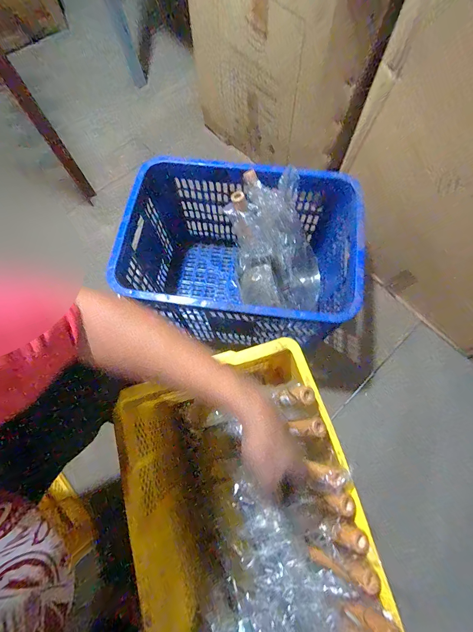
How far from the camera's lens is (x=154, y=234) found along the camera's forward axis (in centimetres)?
79.5

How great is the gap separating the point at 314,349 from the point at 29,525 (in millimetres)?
760

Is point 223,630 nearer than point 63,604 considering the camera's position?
No

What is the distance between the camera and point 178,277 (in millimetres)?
962

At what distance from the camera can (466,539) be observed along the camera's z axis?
0.678 metres

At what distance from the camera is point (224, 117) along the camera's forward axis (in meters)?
1.070

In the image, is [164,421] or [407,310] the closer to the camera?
[164,421]

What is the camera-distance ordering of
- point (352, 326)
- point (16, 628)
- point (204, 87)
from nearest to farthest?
point (16, 628)
point (352, 326)
point (204, 87)

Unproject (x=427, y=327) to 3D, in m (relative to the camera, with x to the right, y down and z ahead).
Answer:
(0.569, 0.033, 0.872)

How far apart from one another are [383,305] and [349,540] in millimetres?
705

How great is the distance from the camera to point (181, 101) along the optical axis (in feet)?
4.167

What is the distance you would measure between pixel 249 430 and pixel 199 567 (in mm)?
440

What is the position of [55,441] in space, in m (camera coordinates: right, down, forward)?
(-0.180, 0.125, 0.291)

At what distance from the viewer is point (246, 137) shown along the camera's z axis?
1.037 m

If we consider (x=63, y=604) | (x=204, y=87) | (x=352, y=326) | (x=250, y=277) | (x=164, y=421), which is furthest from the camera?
(x=204, y=87)

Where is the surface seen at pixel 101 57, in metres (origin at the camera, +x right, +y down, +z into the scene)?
(-0.537, -1.029, 1.166)

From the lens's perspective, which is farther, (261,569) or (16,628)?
(261,569)

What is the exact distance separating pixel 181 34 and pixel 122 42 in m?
0.245

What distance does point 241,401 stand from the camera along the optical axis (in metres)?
0.327

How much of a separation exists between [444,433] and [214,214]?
903mm

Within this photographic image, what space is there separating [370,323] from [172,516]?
0.719m

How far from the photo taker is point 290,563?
1.623 feet

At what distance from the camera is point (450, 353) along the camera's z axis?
85.0 centimetres
